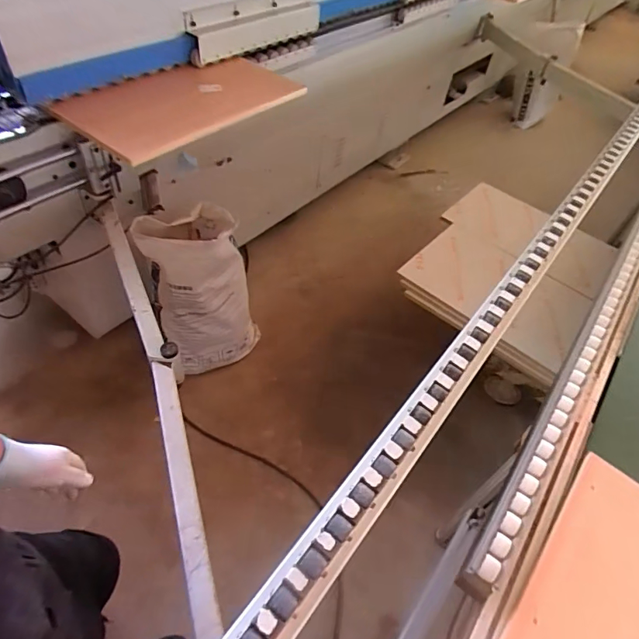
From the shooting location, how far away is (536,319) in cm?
159.6

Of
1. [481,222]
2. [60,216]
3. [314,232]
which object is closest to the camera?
[60,216]

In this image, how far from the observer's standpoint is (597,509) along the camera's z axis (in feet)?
2.314

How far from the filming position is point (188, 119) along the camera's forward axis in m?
1.066

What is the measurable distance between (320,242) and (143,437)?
46.27 inches

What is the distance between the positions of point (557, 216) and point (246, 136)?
3.382 ft

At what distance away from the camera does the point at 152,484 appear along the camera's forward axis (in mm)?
1382

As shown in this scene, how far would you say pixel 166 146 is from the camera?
1013 mm

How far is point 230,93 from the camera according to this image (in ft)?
3.862

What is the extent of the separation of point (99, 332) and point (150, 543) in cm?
70.7

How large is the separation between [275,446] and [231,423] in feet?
0.570

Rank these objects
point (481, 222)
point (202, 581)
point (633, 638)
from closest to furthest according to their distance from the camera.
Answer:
point (633, 638) → point (202, 581) → point (481, 222)

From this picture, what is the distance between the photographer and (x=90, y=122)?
1.003 m

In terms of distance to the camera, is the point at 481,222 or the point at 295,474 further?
the point at 481,222

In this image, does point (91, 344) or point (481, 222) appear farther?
point (481, 222)

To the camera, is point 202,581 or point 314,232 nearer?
point 202,581

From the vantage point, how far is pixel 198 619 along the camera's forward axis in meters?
0.693

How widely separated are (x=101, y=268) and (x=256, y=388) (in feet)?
2.144

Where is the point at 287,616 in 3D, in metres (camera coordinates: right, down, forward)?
(-0.034, 0.312, 0.476)

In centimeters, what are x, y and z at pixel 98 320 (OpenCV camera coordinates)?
(-73.4, 0.4, 150.4)

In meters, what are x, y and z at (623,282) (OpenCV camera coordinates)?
(0.688, -0.083, 1.026)

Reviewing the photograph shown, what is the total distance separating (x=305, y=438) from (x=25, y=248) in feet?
3.294

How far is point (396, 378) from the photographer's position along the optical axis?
5.441 feet
